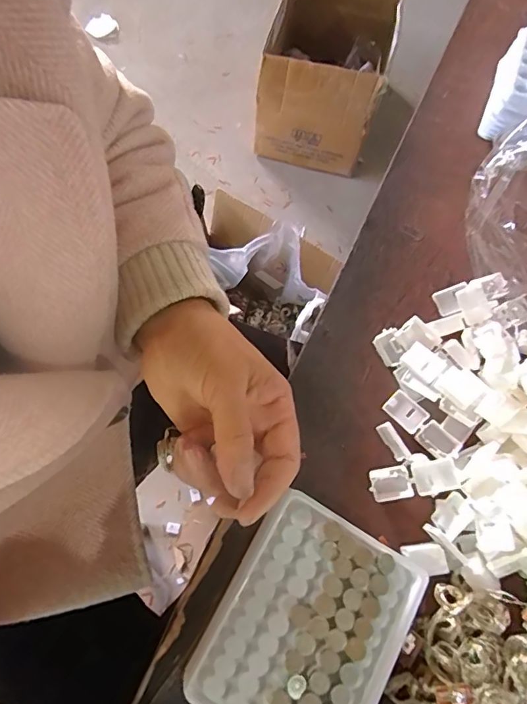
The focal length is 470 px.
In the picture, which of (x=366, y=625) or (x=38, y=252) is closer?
(x=38, y=252)

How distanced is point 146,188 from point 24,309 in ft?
0.48

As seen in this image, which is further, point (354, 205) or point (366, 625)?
point (354, 205)

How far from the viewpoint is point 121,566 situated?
399 mm

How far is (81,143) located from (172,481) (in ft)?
2.97

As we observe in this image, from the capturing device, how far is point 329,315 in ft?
1.23

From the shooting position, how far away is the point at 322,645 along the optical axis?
289mm

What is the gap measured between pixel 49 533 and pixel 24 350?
200 mm

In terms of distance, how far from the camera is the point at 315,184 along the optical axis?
1.24 m

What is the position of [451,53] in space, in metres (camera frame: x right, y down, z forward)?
(0.178, -0.285, 0.443)

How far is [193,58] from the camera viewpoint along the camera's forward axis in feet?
4.48

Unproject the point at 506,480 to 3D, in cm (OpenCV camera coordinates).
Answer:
(15.0, 7.9, 31.1)

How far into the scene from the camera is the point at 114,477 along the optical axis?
39.1 centimetres

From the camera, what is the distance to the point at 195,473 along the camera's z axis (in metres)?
0.27

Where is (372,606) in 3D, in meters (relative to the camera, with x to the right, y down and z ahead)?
(0.062, 0.148, 0.291)

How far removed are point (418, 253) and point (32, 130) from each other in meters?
0.30

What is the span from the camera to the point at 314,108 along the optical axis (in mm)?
1033

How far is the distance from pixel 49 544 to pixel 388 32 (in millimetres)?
1236

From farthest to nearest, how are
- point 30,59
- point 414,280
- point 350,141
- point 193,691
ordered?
point 350,141 → point 414,280 → point 193,691 → point 30,59

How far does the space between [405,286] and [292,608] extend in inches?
9.66

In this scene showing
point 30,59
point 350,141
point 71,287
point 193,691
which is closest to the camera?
point 30,59

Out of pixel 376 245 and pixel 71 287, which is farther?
pixel 376 245

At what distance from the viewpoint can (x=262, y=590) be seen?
295mm
